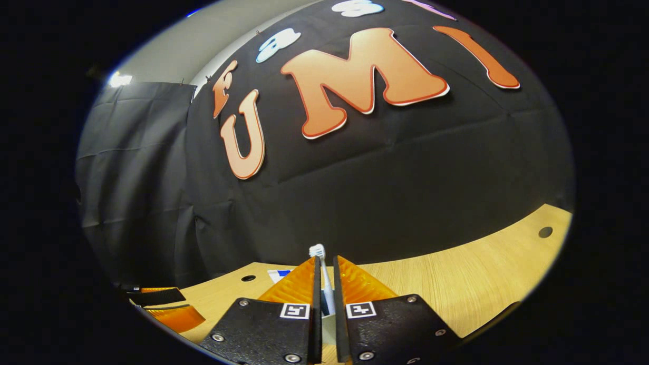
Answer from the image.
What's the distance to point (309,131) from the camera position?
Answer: 384 millimetres, roughly.
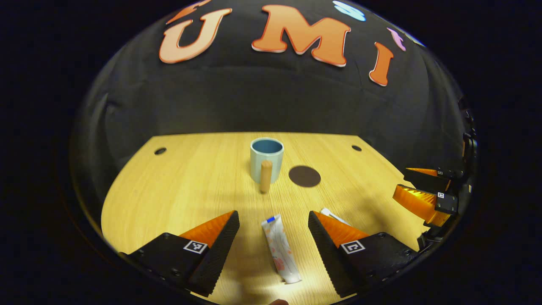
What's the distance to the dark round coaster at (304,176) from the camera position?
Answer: 386 millimetres, roughly.
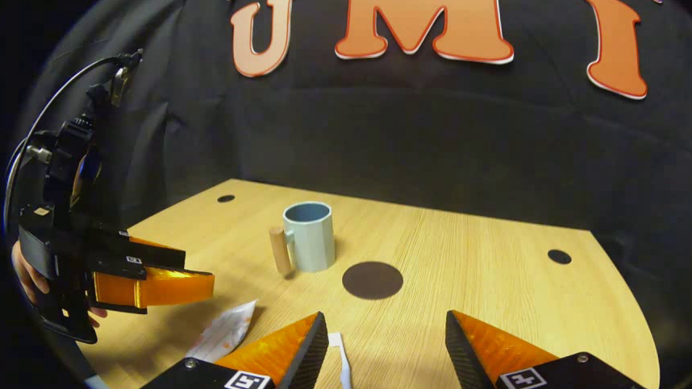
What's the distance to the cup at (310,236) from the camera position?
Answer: 354 millimetres, roughly.
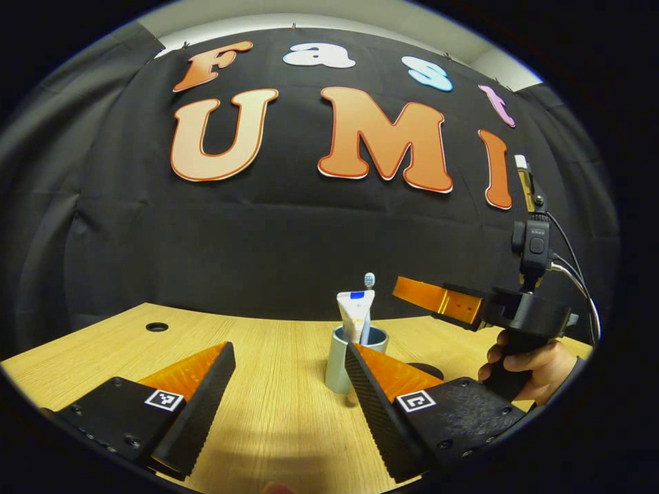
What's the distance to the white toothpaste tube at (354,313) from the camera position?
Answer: 263 millimetres, roughly.
